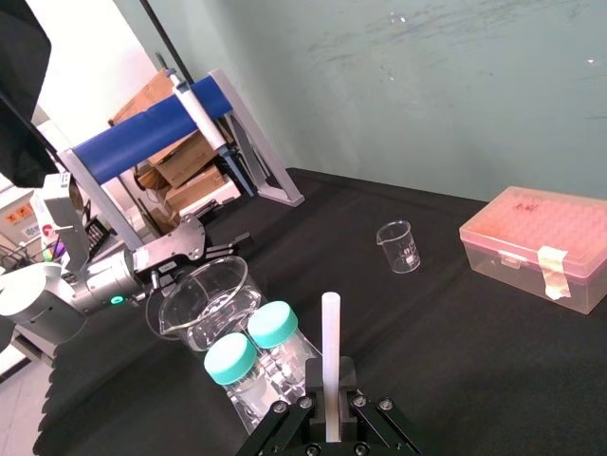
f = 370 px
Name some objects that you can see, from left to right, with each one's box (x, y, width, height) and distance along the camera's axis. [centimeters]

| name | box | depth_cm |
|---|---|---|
| cardboard box | [0, 187, 41, 80] | 159.9 |
| cardboard box | [109, 70, 64, 54] | 172.3 |
| cardboard box | [136, 166, 33, 25] | 207.6 |
| cardboard box | [148, 131, 68, 57] | 185.6 |
| cardboard box | [150, 208, 30, 27] | 230.1 |
| small glass beaker | [159, 256, 105, 96] | 40.0 |
| cardboard box | [165, 165, 59, 48] | 186.6 |
| cardboard box | [179, 176, 62, 40] | 184.2 |
| bottle with teal cap | [204, 333, 77, 100] | 24.3 |
| bottle with teal cap | [248, 301, 71, 102] | 25.6 |
| small glass beaker | [377, 220, 44, 54] | 43.8 |
| pink pipette tip box | [460, 187, 147, 127] | 29.9 |

